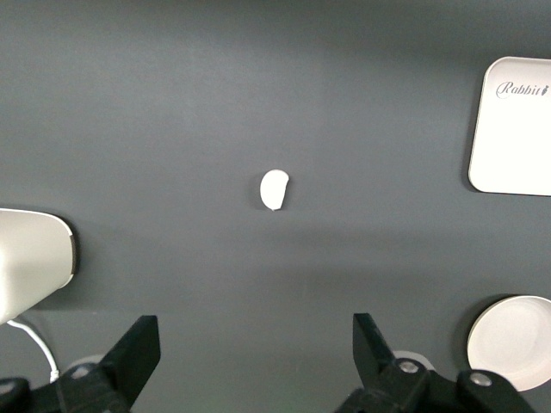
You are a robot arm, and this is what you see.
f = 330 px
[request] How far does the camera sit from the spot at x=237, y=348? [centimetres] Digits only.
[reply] 62.7
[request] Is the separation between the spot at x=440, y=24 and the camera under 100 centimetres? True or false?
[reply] true
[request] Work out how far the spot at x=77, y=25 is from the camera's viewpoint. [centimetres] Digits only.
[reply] 51.4
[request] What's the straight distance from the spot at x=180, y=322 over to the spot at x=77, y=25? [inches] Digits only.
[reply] 20.5
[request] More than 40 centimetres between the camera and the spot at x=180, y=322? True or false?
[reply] true
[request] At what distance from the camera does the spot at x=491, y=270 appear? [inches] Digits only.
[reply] 24.1
